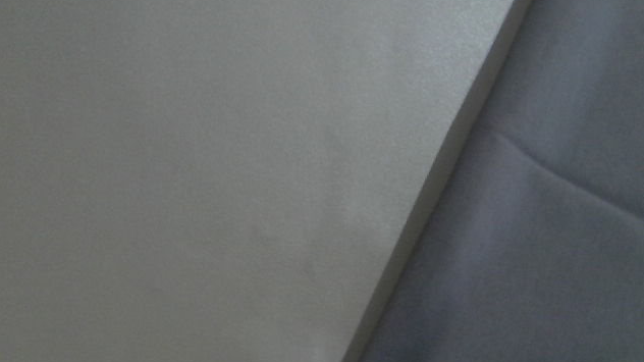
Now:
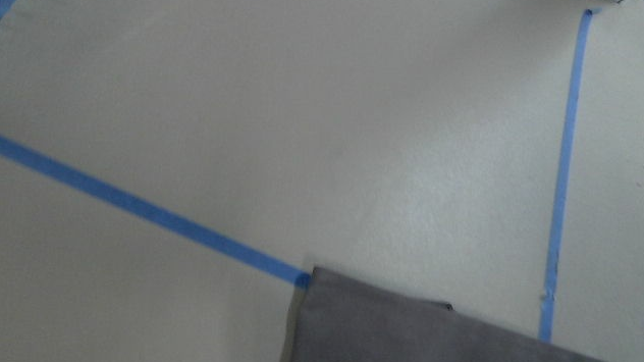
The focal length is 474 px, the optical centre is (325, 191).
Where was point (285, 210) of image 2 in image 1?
out of view
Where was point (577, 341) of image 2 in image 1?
out of view
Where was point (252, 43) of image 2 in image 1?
out of view
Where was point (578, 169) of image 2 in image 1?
out of view
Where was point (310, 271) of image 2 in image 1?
out of view
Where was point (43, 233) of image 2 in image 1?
out of view
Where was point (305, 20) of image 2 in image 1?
out of view
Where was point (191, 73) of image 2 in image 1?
out of view
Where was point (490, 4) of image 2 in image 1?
out of view
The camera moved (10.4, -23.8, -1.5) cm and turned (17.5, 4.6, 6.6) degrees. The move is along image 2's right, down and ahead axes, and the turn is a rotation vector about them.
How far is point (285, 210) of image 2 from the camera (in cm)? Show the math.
Same point in image 1: out of view, so can't triangulate
Estimated depth ≈ 29.6 cm
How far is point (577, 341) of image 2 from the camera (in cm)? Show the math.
Same point in image 1: out of view, so can't triangulate
Estimated depth ≈ 32.7 cm
